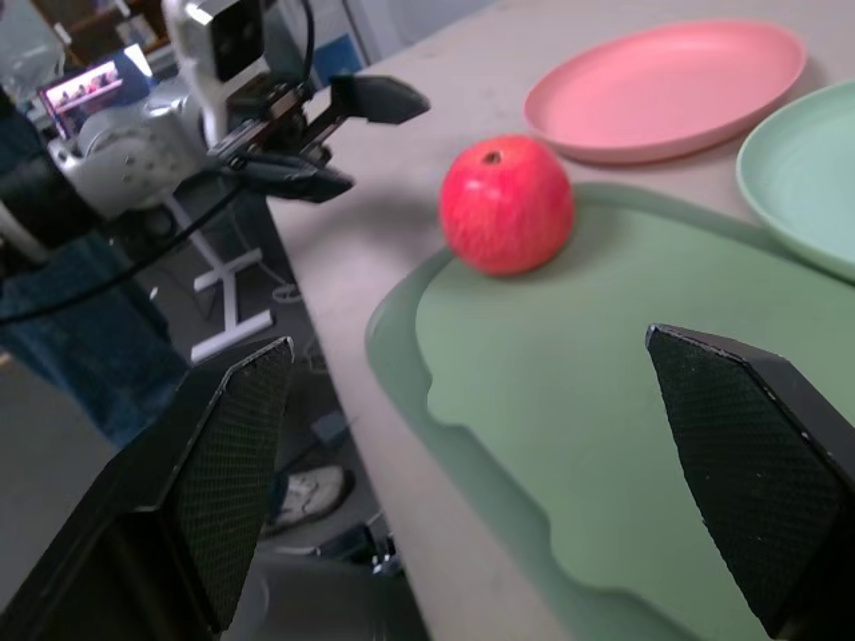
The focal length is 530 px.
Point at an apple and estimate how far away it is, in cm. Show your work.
Position in the image: (505, 196)
Edges: (494, 137), (517, 273)
Size in the image = sqrt((517 - 494)**2 + (273 - 137)**2) = 138 px
True size ~ 7.8 cm
Distance from the camera = focal length * true size / size in the image = 530 * 7.8 / 138 = 30.0 cm
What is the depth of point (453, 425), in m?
0.258
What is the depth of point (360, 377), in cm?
30.8
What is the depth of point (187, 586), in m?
0.062
